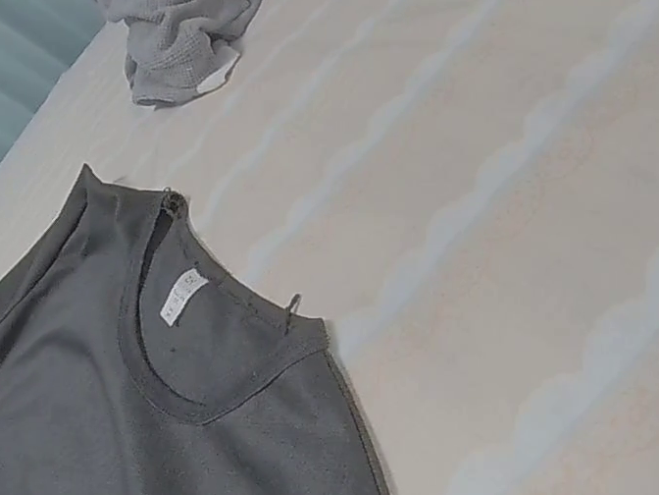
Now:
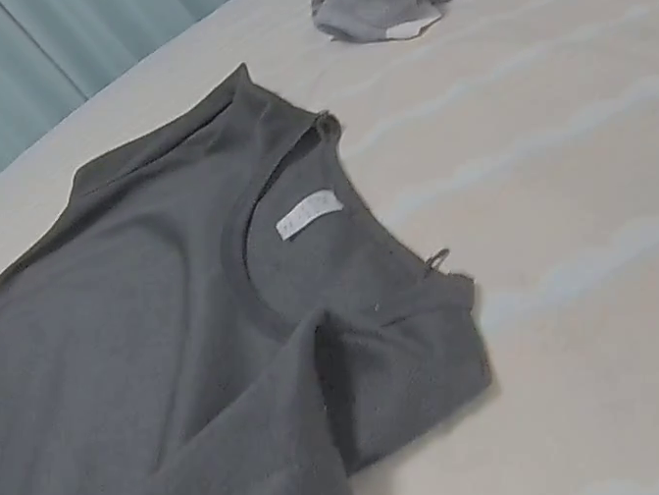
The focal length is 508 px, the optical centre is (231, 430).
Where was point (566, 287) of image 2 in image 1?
[400, 295]
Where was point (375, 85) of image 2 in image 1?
[202, 148]
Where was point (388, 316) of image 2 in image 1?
[270, 372]
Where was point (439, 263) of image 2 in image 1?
[296, 309]
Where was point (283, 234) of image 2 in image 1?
[168, 320]
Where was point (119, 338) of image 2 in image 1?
[68, 457]
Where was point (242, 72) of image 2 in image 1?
[87, 173]
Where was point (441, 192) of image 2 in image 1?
[282, 240]
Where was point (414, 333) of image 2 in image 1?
[293, 380]
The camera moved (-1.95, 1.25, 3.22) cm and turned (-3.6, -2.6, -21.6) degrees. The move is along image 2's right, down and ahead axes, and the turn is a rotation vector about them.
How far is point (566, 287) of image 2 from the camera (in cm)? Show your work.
Same point in image 1: (400, 295)
Lens distortion: too large to triangulate
Estimated depth ~ 13.8 cm
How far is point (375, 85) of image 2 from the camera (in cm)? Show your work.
Same point in image 1: (202, 148)
Lens distortion: too large to triangulate
Estimated depth ~ 28.0 cm
